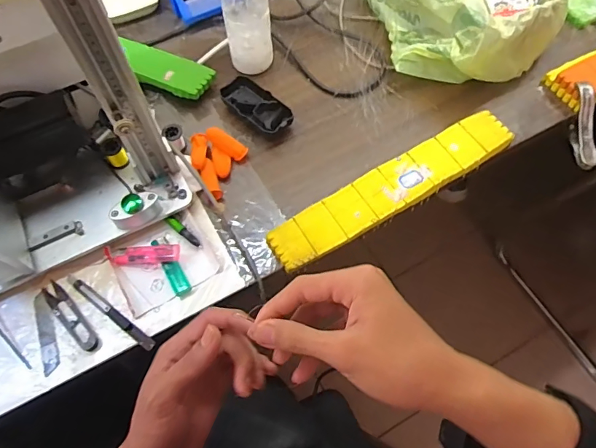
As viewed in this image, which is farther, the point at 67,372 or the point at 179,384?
the point at 67,372

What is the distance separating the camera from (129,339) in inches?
19.35

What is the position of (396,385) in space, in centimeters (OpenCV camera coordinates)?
(5.6, 9.1, 25.4)

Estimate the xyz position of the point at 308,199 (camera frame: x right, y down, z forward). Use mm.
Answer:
(13, -32, 575)

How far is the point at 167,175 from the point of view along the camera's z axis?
569 mm

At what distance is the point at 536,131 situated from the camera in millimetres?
610

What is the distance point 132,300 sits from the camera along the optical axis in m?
0.509

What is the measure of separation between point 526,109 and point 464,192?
2.303 ft

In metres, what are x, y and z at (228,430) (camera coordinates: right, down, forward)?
(-0.083, 0.245, 0.533)

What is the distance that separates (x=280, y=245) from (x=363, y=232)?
3.98 inches

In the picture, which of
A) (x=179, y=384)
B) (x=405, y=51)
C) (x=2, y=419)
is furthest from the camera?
(x=405, y=51)

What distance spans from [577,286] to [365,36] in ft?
2.845

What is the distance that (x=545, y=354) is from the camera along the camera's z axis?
1.155 meters

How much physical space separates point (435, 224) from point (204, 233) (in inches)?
37.66

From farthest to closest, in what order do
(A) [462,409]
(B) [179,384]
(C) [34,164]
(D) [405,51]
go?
(D) [405,51]
(C) [34,164]
(B) [179,384]
(A) [462,409]

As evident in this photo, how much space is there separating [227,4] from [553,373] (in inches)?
44.57

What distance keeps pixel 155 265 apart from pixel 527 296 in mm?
1039

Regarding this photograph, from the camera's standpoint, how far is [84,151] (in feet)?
1.903

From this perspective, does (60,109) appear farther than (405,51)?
No

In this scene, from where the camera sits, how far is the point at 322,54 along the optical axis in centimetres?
67.9

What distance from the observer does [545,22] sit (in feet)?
1.975

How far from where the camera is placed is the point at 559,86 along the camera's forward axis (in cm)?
62.8
